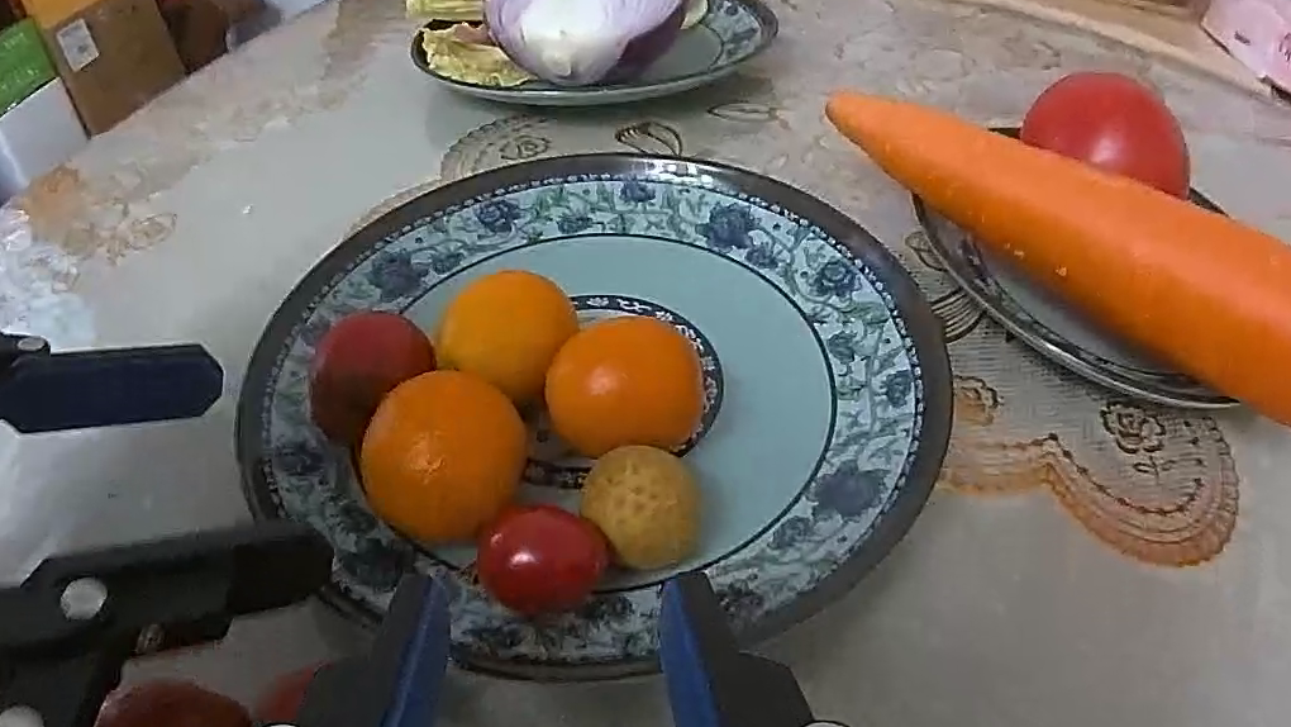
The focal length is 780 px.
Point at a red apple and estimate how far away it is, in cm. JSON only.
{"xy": [371, 360], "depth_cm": 17.2}
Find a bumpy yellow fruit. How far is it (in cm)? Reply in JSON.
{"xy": [641, 505], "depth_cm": 14.6}
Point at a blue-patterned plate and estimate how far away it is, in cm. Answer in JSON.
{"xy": [862, 357], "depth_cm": 18.8}
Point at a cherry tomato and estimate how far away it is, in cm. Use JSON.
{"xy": [542, 556], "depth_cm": 14.0}
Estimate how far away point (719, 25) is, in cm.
35.7
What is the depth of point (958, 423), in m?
0.183
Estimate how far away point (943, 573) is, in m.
0.155
